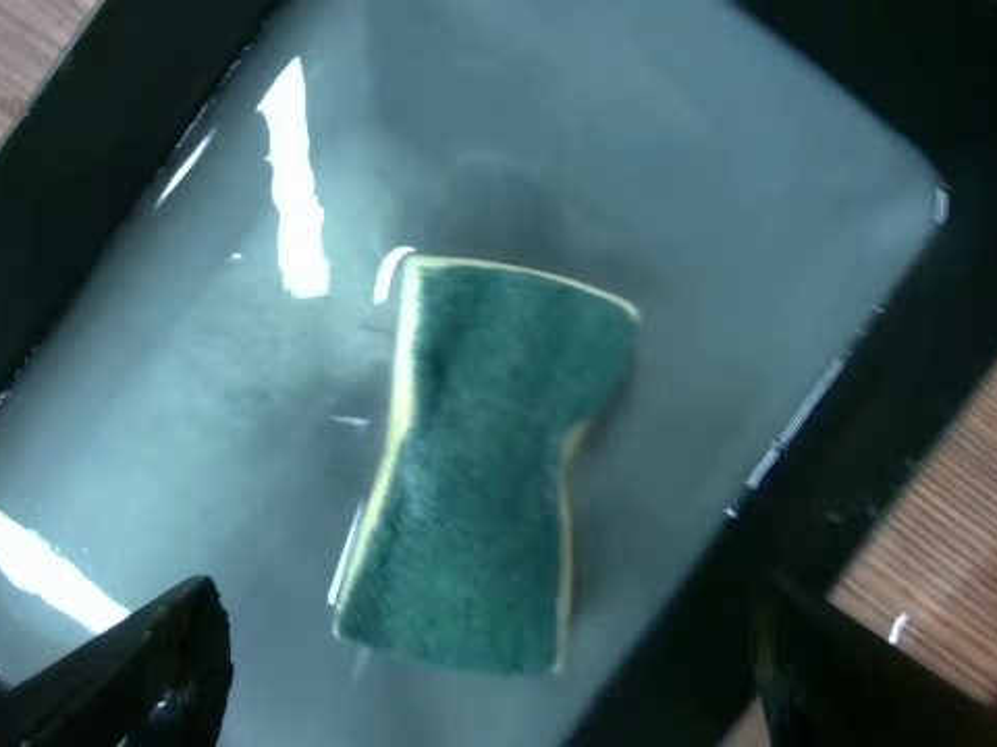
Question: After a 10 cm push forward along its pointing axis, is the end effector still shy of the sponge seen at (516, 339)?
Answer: Nope

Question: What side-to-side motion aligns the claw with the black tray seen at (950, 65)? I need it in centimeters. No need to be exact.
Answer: 10 cm right

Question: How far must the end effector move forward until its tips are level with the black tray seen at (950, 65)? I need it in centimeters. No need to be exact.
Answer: 9 cm

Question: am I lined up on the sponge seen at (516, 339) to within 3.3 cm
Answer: Yep

